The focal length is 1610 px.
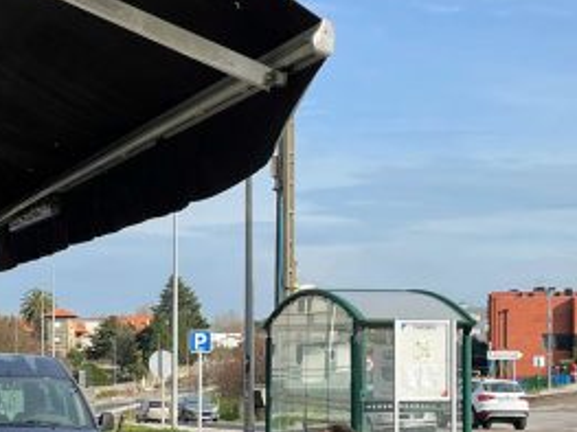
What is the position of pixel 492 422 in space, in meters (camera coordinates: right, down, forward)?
(5.31, 5.37, 42.09)

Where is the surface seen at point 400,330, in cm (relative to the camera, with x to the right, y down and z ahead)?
(139, 142, 2002)

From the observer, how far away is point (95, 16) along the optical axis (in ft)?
18.4

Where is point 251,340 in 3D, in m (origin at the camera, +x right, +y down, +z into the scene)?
(-0.62, 2.06, 26.51)

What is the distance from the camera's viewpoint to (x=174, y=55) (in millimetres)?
5798

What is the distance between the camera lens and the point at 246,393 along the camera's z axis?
85.4 feet

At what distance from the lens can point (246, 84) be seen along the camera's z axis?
222 inches

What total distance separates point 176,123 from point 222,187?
0.35 metres

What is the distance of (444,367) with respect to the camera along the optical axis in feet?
66.7

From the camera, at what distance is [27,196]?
1020cm

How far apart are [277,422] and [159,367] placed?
1853cm

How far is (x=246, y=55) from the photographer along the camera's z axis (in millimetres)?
5526

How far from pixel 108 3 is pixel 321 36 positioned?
2.76 feet

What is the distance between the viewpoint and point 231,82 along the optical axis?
5.78m

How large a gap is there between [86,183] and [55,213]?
139 centimetres

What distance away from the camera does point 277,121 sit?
18.4 ft
